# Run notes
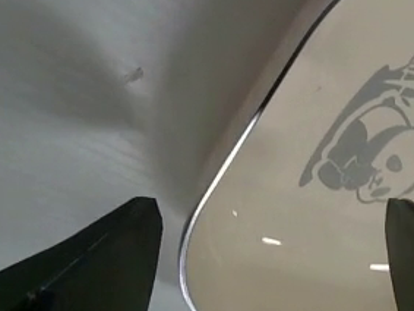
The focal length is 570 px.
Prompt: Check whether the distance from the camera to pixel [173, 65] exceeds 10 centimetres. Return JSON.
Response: {"value": true}

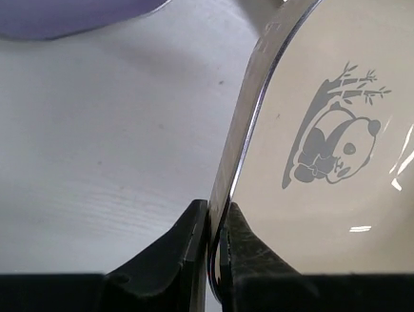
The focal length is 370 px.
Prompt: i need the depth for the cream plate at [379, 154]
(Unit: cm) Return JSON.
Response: {"value_cm": 16.0}

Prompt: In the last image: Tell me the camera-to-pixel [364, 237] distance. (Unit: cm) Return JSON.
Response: {"value_cm": 18.8}

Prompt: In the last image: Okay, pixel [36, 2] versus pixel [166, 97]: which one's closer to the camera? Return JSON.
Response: {"value": "pixel [36, 2]"}

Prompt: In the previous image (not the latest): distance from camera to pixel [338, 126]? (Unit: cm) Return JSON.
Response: {"value_cm": 18.3}

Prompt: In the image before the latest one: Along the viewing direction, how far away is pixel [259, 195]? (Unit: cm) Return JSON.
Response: {"value_cm": 19.2}

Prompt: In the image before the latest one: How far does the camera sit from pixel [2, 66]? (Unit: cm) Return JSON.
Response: {"value_cm": 15.1}

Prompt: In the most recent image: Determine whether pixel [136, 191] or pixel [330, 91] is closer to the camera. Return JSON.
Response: {"value": "pixel [330, 91]"}

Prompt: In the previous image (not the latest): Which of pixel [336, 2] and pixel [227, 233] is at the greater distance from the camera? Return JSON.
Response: {"value": "pixel [227, 233]"}

